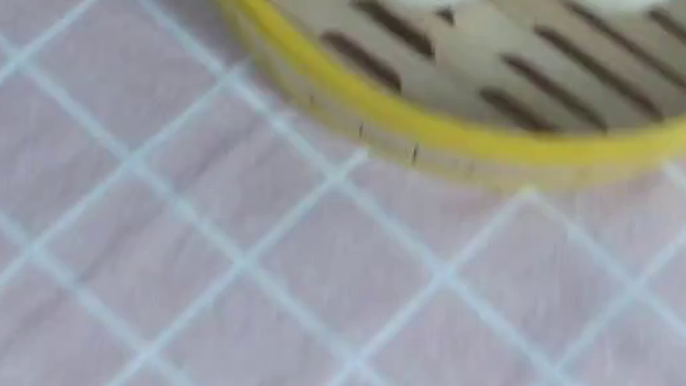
i need the depth for the spot at (x=397, y=230)
Report lengths in centimeters. Digits only.
38.8

Find the distance between the spot at (x=233, y=150) and the camera. Report lengths in centimeters. Digits only.
39.1

i need the depth for the spot at (x=254, y=151)
Report lengths in centimeters. Digits only.
39.1

How far does the spot at (x=115, y=242) lie from the point of view of this shot in centimeters? Digits only.
38.9

how far away is the spot at (x=311, y=135) from the camera in this shot
Report lengths in centimeters. Digits only.
39.1

